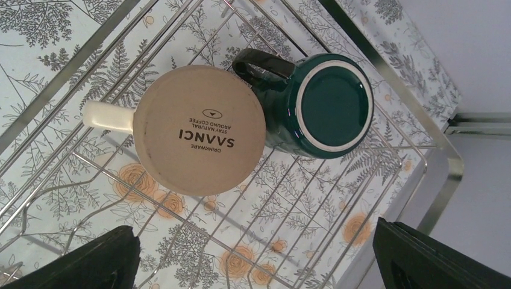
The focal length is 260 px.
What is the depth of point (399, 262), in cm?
8.4
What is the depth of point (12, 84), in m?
0.219
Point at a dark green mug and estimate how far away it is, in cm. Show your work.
Location: (325, 102)
Endpoints: (299, 154), (304, 60)
Size in the image = sqrt((304 - 299)**2 + (154 - 60)**2) = 94 px
True size ~ 7.1 cm
Depth = focal length * true size / size in the image = 260 * 7.1 / 94 = 19.6 cm
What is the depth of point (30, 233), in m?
0.233
